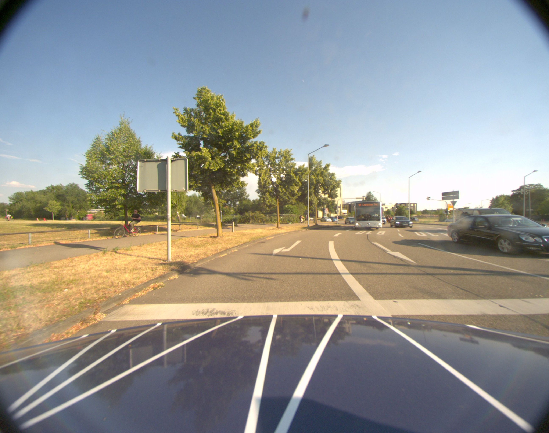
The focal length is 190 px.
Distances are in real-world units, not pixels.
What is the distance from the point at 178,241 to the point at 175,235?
3739 millimetres

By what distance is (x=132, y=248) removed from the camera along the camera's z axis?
30.3 ft

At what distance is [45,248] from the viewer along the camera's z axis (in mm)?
9047

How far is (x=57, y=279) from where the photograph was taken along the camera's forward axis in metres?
4.87

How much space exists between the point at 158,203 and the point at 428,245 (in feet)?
61.3

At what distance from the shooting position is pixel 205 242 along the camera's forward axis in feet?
37.9

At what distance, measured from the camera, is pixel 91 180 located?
43.3 ft

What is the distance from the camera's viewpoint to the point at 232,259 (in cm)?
733

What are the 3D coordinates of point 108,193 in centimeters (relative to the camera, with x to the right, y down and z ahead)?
(-1114, -166, 1285)

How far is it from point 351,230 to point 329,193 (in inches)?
485

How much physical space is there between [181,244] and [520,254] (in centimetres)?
1492

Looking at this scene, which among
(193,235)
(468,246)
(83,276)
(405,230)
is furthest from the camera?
(405,230)

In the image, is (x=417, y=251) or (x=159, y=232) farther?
(x=159, y=232)

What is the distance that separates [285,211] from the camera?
5153cm

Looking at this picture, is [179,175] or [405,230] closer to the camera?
[179,175]

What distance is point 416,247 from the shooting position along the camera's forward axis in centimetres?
926

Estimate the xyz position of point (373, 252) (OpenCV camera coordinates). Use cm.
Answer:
(416, 144, 820)

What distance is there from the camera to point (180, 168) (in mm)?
6367

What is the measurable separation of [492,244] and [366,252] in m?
4.58

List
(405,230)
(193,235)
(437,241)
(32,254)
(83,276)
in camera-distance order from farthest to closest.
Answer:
(405,230) → (193,235) → (437,241) → (32,254) → (83,276)

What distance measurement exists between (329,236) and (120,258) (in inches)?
491

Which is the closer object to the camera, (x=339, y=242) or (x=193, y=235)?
(x=339, y=242)

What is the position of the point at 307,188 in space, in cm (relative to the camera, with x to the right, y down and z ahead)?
(460, -438, 2794)
